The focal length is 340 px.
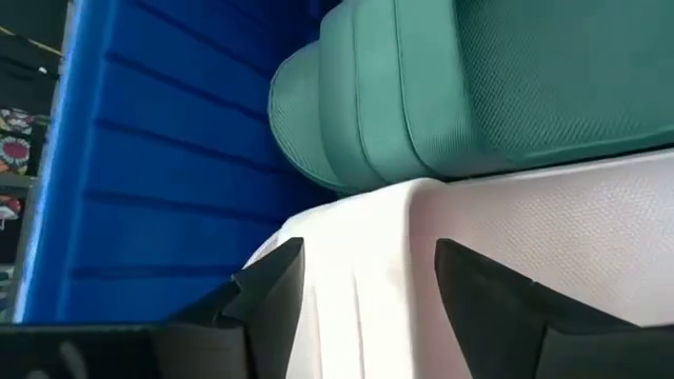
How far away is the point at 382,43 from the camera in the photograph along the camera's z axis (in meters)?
0.143

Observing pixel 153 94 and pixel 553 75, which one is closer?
pixel 553 75

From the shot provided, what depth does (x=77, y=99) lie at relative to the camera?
0.462 feet

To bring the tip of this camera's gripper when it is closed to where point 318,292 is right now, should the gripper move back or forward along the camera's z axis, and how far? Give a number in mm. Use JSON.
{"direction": "forward", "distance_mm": 27}

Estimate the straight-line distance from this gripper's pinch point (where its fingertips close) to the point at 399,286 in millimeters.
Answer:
19

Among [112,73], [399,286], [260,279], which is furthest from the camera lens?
[112,73]

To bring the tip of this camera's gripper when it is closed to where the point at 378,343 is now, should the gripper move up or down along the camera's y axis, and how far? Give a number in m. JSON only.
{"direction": "down", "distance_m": 0.034}

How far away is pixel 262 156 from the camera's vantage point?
0.210m

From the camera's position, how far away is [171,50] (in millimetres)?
171

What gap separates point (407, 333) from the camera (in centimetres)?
11.4

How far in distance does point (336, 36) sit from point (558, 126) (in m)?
0.104

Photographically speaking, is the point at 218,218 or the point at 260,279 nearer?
the point at 260,279

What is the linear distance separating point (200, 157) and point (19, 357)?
0.499 feet

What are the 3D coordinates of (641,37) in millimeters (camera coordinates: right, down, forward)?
(95, -49, 107)

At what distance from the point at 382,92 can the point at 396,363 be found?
10.3 cm

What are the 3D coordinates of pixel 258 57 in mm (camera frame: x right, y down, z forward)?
(-52, -86, 215)

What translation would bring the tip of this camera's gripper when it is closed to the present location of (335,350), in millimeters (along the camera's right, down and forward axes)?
(-12, 41, 19)

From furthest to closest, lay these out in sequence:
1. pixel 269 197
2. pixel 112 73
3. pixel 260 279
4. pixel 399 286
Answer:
1. pixel 269 197
2. pixel 112 73
3. pixel 399 286
4. pixel 260 279

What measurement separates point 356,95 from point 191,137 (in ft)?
0.292

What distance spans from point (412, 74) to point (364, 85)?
0.88 inches

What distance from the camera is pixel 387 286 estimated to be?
12.0 centimetres

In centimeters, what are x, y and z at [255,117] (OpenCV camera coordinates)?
(-5.2, -4.6, 20.9)

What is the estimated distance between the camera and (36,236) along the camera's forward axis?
0.127m

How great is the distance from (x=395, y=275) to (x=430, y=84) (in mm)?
72

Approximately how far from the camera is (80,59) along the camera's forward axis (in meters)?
0.143

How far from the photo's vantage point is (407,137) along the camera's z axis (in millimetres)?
134

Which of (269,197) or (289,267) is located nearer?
(289,267)
